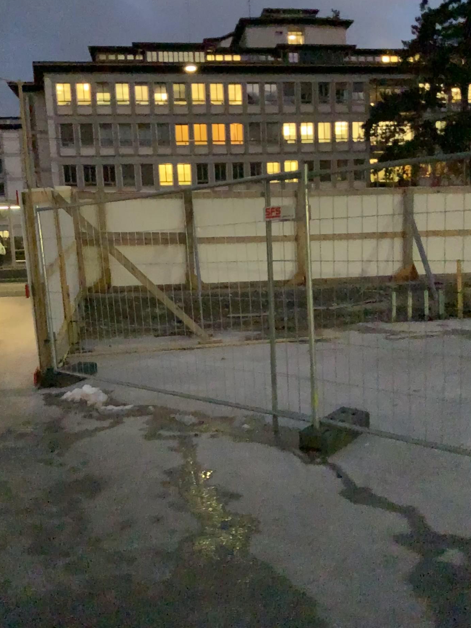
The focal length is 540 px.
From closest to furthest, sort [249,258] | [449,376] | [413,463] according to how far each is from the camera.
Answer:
[449,376] < [413,463] < [249,258]

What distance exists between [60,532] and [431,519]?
6.54 feet

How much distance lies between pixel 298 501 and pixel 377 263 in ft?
5.21

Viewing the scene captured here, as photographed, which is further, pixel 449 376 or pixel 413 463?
pixel 413 463

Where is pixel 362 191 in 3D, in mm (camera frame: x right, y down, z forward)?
(833, -801, 3547)

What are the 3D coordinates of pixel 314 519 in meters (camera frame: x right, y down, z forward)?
(0.43, 1.12, 2.96)

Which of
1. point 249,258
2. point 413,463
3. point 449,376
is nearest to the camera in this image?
point 449,376

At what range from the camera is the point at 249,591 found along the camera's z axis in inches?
93.6

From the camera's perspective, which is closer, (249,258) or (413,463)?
(413,463)

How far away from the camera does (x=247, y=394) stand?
174 inches

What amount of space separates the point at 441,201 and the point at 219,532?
2284mm

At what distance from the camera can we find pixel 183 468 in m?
3.70

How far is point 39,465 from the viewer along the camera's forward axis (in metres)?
3.82

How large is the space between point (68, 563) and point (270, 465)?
1.49 m

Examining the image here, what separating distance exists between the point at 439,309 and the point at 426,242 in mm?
420

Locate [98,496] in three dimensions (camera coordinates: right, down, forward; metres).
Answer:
(-0.83, 1.11, 3.31)

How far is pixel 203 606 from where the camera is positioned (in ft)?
7.51

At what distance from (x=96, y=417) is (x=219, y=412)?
1125mm

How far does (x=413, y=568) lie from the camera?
2510mm

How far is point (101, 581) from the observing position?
249cm

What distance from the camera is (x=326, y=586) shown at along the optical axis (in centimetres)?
240

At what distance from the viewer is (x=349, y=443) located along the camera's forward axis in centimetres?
401
